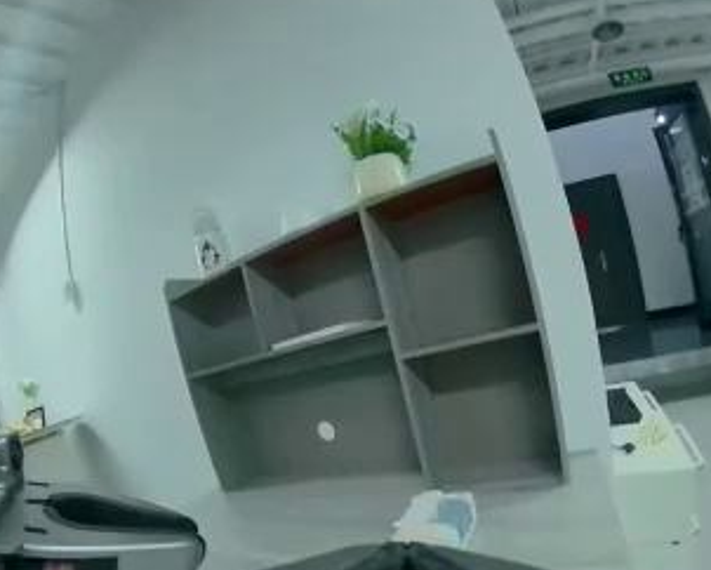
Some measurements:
Input: Find the depth of the spot at (434, 469). In mm, please. Just the number.
Output: 586
Input: how much further is the spot at (354, 458) than the spot at (516, 554) from the cam
In mm, please. Just the number.
Output: 455
Input: So how far is the spot at (288, 142) from the spot at (672, 168) (mm)? Just the number.
Output: 3502
